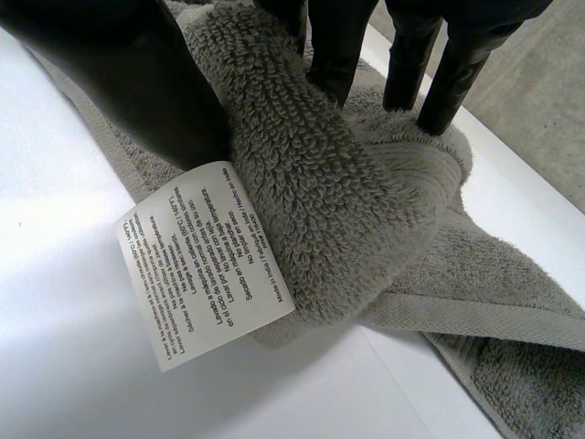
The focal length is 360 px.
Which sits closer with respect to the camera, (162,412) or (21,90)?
(162,412)

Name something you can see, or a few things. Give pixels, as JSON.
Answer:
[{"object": "white care label", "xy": [205, 260]}, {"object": "towel", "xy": [311, 182]}]

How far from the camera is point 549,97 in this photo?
54.1 cm

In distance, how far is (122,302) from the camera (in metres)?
0.14

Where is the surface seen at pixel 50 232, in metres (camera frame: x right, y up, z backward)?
(-0.095, -0.006, -0.141)

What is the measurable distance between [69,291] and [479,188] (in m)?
0.45

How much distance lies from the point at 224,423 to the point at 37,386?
0.199ft

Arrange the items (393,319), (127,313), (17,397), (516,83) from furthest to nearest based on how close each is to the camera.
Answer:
(516,83), (393,319), (127,313), (17,397)

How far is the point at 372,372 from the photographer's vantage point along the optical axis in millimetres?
156

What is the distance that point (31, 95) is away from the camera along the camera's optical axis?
17.9 centimetres

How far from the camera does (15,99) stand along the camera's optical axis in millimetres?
174

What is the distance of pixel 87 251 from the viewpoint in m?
0.14

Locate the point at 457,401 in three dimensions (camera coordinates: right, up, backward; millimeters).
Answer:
(77, -85, -163)

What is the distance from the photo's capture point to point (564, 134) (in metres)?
0.54

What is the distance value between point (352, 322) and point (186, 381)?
0.255ft

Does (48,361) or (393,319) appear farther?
(393,319)

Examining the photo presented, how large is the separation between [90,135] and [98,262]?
0.238 feet

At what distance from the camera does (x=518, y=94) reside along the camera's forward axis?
22.47 inches
